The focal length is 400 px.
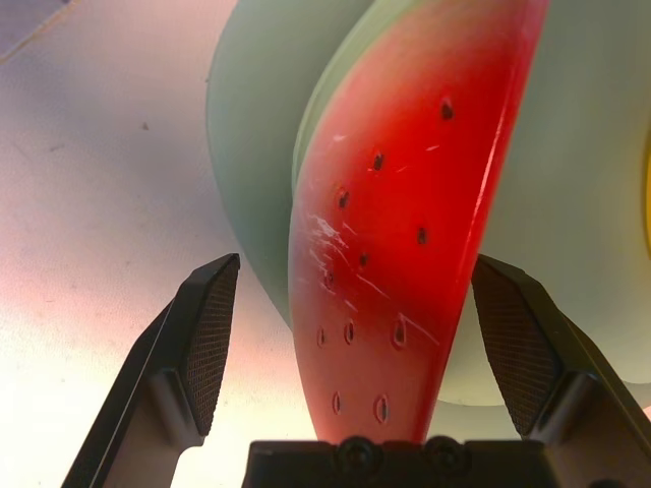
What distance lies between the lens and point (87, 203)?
13.5 cm

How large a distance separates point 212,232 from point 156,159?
30 millimetres

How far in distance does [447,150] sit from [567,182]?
84 mm

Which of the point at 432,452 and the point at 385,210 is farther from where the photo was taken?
the point at 385,210

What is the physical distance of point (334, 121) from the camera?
0.102 meters

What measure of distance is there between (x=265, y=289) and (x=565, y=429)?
0.098 metres

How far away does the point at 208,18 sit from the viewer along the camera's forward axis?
11.8 centimetres

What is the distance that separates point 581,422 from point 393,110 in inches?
2.83

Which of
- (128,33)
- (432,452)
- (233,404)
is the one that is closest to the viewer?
(432,452)

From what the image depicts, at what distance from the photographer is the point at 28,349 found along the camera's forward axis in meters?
0.154

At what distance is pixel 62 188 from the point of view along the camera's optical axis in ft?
0.436

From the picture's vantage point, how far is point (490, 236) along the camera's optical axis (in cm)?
14.0

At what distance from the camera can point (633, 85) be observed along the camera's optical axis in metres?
0.124

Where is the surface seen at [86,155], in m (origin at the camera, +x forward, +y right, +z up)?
(0.129, -0.076, 0.029)

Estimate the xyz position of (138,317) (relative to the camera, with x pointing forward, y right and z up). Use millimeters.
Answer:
(150, -68, -28)

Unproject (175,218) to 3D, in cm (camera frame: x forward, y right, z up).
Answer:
(13.8, -5.0, 0.9)

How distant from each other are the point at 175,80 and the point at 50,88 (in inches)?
1.54

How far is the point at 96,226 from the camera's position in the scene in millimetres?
137

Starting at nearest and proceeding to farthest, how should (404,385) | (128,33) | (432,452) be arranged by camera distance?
(432,452) → (404,385) → (128,33)

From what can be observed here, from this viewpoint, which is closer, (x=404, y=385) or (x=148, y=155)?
(x=404, y=385)

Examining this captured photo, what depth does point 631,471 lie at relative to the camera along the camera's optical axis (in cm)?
6.6

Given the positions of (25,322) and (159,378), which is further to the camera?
(25,322)

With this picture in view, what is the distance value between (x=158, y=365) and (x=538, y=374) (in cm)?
7.9
